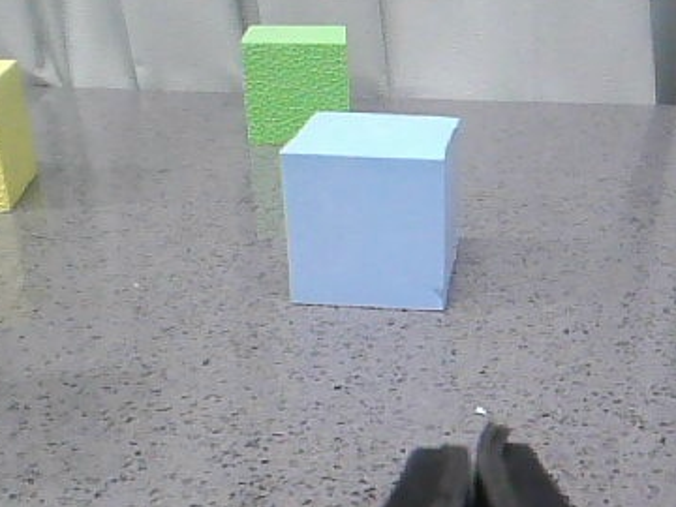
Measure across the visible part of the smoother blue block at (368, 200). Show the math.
Real span ≈ 7.8 cm
Edges: (367, 304), (370, 114)
Apparent span = √((370 − 367)² + (304 − 114)²) = 190 px
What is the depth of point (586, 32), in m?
0.66
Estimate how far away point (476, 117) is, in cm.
63.5
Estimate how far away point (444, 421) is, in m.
0.28
